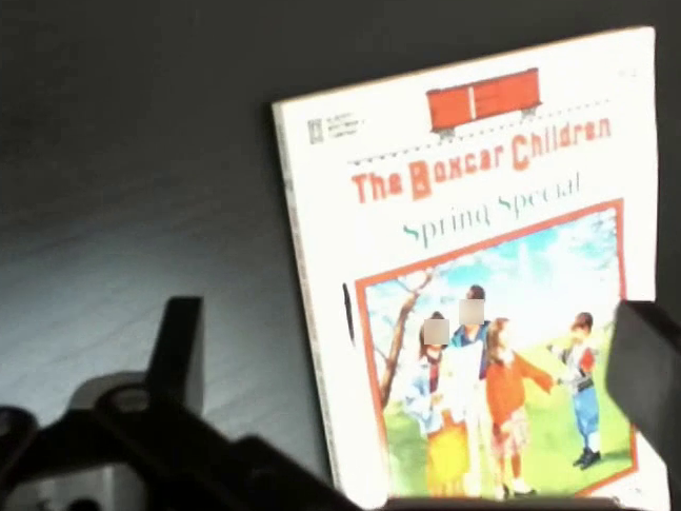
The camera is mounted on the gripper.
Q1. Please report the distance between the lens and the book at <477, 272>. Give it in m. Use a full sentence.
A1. From the lens, the book at <477, 272> is about 0.257 m away.

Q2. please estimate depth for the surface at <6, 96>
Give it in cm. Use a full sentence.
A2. Seen from the camera, the surface at <6, 96> lies at a depth of 18.2 cm.

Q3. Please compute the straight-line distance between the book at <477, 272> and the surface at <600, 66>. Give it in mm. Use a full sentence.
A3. As the crow flies, the book at <477, 272> to the surface at <600, 66> is 83 mm.

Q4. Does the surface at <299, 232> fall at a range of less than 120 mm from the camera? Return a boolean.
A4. False

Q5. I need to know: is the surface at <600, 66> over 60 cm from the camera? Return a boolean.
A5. False

